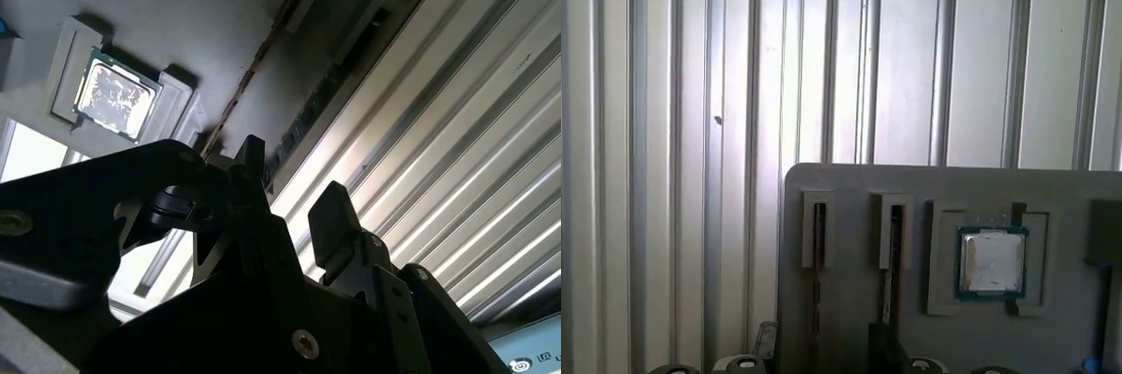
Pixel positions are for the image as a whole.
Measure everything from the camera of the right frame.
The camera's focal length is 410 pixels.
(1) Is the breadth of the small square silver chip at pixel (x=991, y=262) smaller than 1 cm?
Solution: no
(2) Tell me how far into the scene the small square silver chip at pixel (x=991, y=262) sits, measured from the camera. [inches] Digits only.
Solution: 7.8
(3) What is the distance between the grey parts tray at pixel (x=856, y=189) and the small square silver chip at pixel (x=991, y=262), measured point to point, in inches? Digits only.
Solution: 3.0
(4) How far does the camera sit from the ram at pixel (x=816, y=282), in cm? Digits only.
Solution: 20.8
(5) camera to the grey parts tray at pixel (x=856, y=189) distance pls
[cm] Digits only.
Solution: 20.6
